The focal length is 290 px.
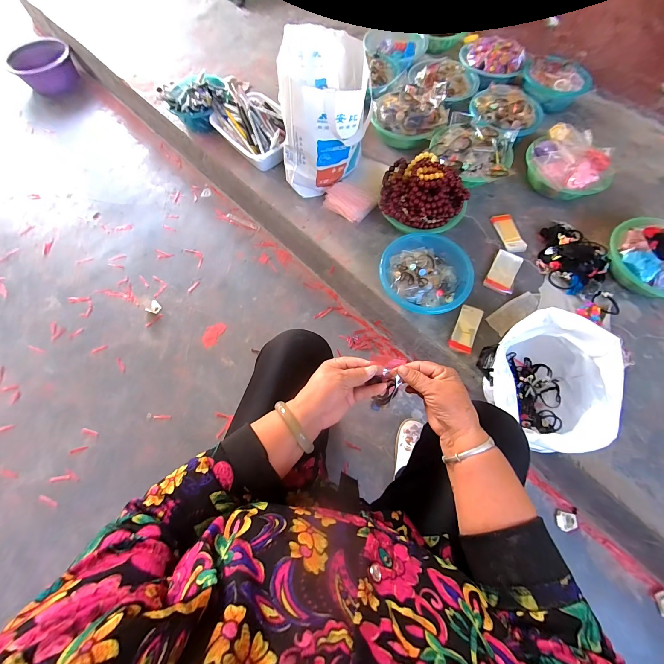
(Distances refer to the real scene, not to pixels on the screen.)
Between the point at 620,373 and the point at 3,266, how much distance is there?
178.4cm

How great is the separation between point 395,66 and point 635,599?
170.5cm

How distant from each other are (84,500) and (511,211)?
1454 mm

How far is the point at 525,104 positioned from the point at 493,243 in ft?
1.572

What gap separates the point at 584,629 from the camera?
0.834 feet

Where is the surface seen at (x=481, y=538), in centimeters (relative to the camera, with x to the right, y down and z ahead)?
(16.0, 22.2, 31.2)

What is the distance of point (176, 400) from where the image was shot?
2.879 feet

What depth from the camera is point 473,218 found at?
34.17 inches

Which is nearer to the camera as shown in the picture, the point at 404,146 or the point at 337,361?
the point at 337,361

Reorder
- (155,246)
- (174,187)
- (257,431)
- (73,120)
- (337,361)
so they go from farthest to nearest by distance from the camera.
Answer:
1. (73,120)
2. (174,187)
3. (155,246)
4. (337,361)
5. (257,431)

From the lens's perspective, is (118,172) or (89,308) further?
(118,172)

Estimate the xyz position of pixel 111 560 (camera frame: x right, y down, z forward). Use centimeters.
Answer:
(-18.1, 18.6, 23.7)

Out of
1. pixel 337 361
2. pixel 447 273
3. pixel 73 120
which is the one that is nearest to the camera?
pixel 337 361

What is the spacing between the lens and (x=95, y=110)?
137.7cm

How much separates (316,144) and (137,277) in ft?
2.507

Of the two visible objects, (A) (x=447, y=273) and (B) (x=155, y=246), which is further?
(B) (x=155, y=246)

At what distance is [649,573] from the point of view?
695 millimetres

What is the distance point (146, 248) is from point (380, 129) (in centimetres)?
92.8

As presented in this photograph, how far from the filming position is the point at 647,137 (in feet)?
3.360

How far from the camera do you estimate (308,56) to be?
27.52 inches

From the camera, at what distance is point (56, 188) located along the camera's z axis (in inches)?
45.57

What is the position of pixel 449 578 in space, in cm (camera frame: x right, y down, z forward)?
(10.1, 21.3, 25.0)

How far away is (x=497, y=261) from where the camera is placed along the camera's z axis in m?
0.805
